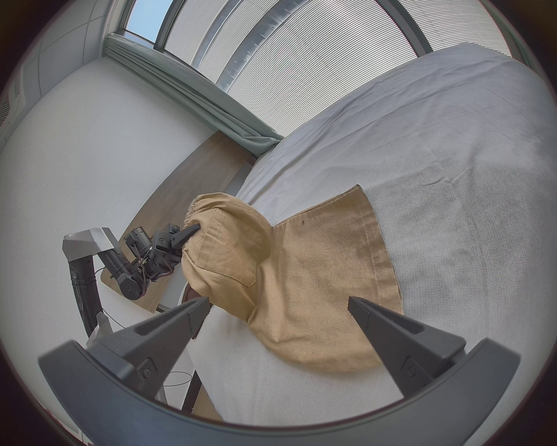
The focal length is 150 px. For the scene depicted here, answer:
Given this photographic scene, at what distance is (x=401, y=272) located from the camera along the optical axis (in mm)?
133

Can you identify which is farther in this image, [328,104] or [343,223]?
[328,104]

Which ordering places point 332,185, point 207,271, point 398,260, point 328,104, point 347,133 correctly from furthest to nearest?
point 328,104 > point 347,133 > point 332,185 > point 207,271 > point 398,260

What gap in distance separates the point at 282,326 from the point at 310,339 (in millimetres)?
56

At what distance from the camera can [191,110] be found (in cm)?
104.5

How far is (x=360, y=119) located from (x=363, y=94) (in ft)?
1.065

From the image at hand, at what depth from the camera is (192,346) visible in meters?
0.362

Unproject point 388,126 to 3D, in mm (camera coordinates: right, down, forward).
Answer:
(268, -235, 274)

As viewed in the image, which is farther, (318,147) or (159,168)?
(159,168)

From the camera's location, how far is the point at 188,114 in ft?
3.504

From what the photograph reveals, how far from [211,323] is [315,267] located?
1.149 feet

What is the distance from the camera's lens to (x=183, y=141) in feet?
3.316

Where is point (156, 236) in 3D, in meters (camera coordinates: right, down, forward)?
(-0.227, 0.025, 0.234)

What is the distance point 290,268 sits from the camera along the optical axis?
0.275 meters

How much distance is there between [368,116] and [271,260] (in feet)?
1.713

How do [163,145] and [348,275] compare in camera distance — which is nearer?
[348,275]

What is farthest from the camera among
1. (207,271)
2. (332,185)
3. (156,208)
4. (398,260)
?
(156,208)

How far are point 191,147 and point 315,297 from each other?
1.349m

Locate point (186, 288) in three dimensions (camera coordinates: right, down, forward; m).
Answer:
(-0.366, 0.262, 0.519)

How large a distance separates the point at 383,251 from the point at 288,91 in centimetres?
124.4

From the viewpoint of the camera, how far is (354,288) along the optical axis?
16.7 centimetres

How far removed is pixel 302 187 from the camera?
0.418 m

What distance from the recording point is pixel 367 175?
0.828 feet
